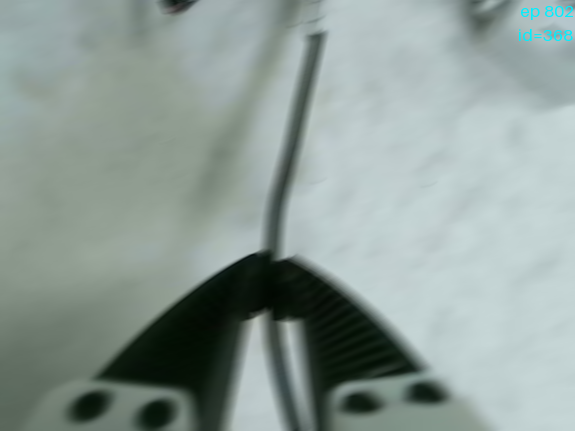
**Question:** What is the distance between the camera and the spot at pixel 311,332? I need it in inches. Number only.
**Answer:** 3.9

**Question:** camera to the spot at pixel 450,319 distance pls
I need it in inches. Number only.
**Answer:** 6.6

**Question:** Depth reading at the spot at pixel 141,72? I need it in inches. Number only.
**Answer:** 6.4

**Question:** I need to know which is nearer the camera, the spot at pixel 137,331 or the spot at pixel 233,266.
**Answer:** spot at pixel 233,266

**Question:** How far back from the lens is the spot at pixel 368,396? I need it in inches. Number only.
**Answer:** 3.0

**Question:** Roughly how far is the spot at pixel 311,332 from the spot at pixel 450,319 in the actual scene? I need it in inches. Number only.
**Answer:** 3.7

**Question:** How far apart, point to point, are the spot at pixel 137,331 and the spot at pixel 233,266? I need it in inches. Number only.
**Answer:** 2.7

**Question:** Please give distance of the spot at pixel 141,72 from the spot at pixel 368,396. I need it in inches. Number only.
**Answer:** 5.7

